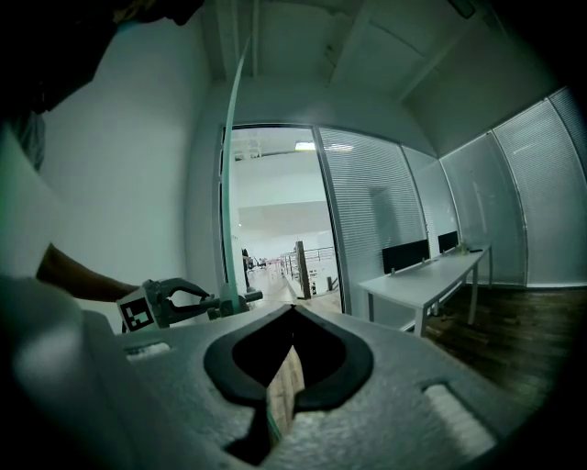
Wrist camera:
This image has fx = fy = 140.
(1) Need the camera-distance difference: point <303, 209> minus point <169, 207>. Measure in m. Just the number.
Solution: 2.53
(2) Of point <393, 164> and the lit corridor at <275, 248>, which sits deeper in the scene?
Solution: lit corridor at <275, 248>
(3) Point <175, 320> — depth (m)? Just the number.
Solution: 0.22
(4) What is the Euclidean distance between point <387, 232> and the lit corridor at <275, 248> (m)? Just the number.
Solution: 2.33
(5) Which of point <262, 262> and point <387, 232> is the camera farther from?
Solution: point <262, 262>
(6) Has point <263, 259> got more than 4.1 m of space between it and the camera? True or false?
Solution: false
(7) Tell me how far it is between point <175, 320> and point <262, 262>. Measure in m. Just the number.
Solution: 2.87
